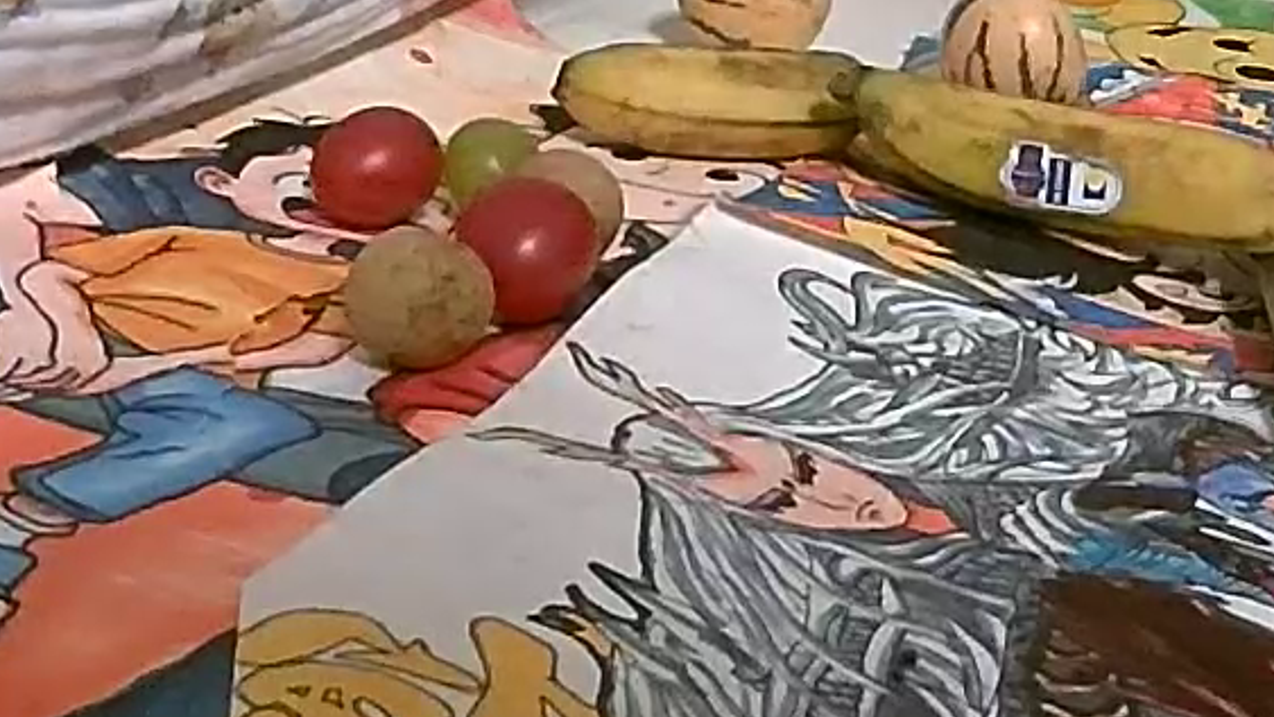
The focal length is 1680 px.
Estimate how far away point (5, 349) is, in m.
0.298
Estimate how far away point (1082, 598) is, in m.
0.266
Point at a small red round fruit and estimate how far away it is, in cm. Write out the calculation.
Pixel: (530, 236)
Endpoints: (499, 182), (569, 306)
Size in the image = √((569 - 499)² + (306 - 182)²) = 142 px
True size ≈ 3.0 cm
Distance from the camera = focal length × true size / size in the image = 1680 × 3.0 / 142 = 35.5 cm
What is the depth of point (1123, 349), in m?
0.381
